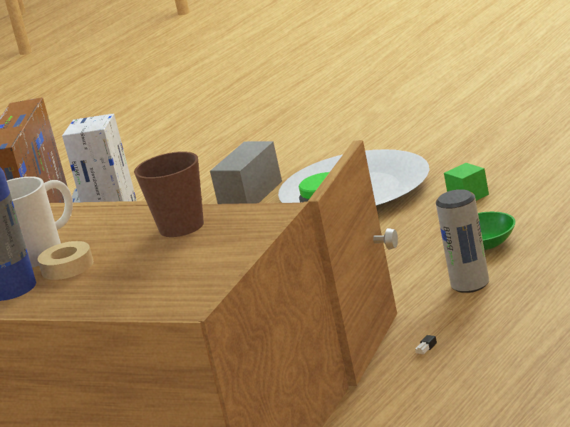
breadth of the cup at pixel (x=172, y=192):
0.06 m
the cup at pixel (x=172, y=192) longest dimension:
0.10 m
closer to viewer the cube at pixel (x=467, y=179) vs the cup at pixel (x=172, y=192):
the cup
